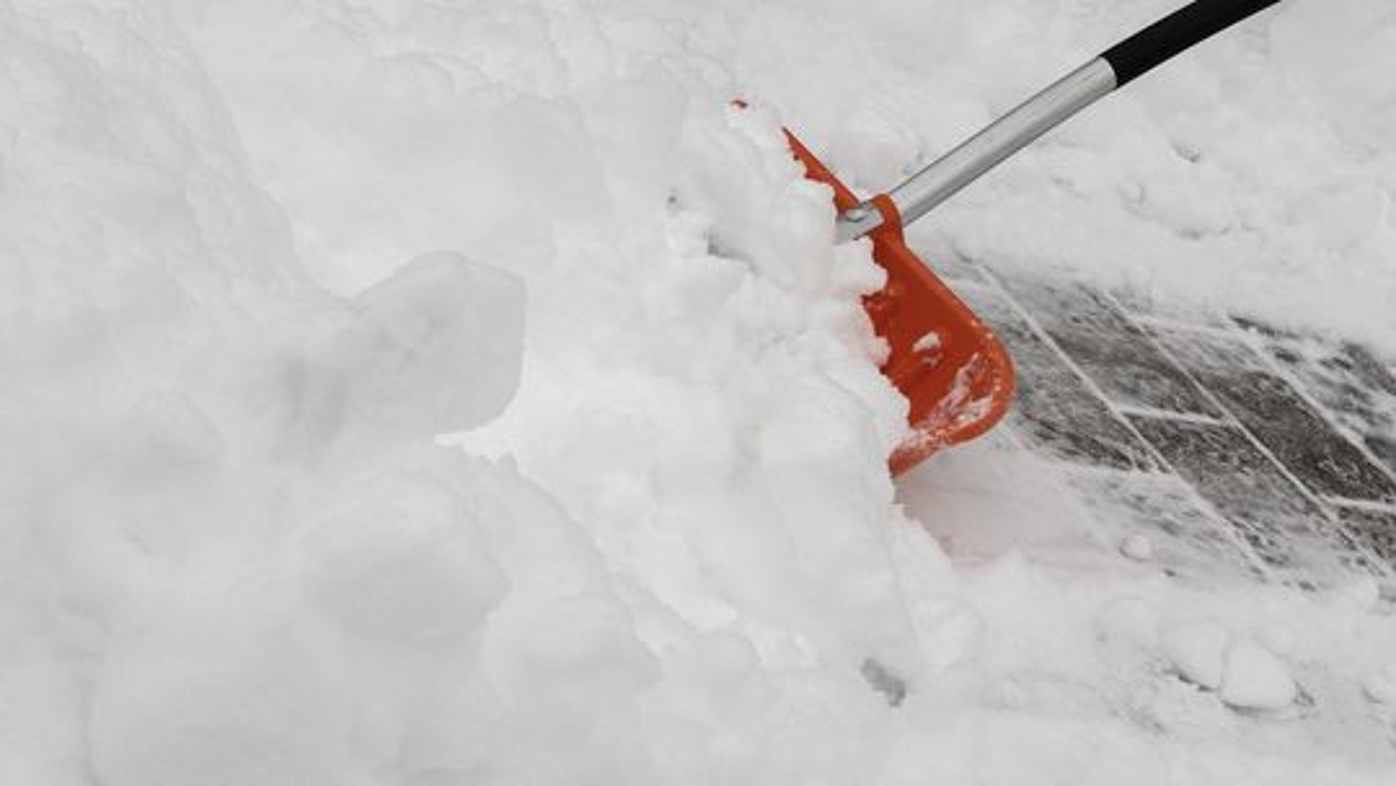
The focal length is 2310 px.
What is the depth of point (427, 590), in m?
1.697
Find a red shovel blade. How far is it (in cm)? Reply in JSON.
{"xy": [926, 339], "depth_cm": 255.4}
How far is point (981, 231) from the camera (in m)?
3.179
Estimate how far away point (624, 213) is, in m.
2.292
